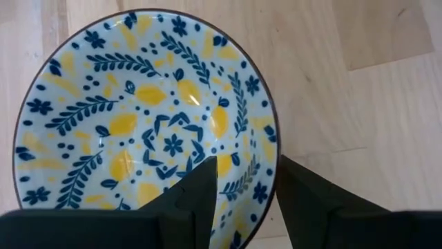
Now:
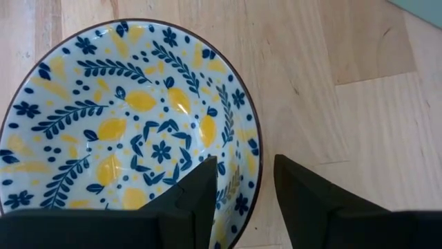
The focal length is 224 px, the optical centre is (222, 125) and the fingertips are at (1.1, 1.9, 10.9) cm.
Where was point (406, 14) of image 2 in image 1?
out of view
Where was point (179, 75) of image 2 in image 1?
[188, 66]
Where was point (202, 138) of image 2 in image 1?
[214, 130]
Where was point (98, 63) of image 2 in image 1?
[107, 57]
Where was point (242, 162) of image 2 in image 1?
[258, 150]
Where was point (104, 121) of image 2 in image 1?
[115, 116]
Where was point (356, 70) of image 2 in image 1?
[370, 54]
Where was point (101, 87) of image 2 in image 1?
[111, 82]
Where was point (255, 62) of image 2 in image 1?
[264, 51]
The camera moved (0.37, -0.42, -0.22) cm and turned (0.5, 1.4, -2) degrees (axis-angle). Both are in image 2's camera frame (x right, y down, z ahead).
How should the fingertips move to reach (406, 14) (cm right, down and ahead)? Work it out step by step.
Match in image 1: out of view, so can't triangulate
Depth: about 14.1 cm
Right of the camera: about 11.7 cm
Down from the camera: about -7.1 cm
Offset = (right, down, depth) - fingertips = (11.7, -7.1, 14.1) - (1.1, 1.9, 10.9) = (10.6, -9.0, 3.2) cm
Between the fingers? no
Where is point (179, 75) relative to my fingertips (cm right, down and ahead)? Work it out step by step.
Match in image 1: (188, 66)
Lens distortion: small
Without the rotation = (188, 66) rotated by (-0.5, -1.4, 2) degrees = (185, 67)
Parallax in y = 67 - 75 = -8 px, too small to triangulate
Depth: about 12.1 cm
Right of the camera = (x - centre x) * depth / focal length = (179 - 222) * 12.1 / 224 = -2.3 cm
Down from the camera = (y - centre y) * depth / focal length = (75 - 125) * 12.1 / 224 = -2.7 cm
Offset = (right, down, depth) - fingertips = (-2.3, -2.7, 12.1) - (1.1, 1.9, 10.9) = (-3.4, -4.6, 1.2) cm
Between the fingers? no
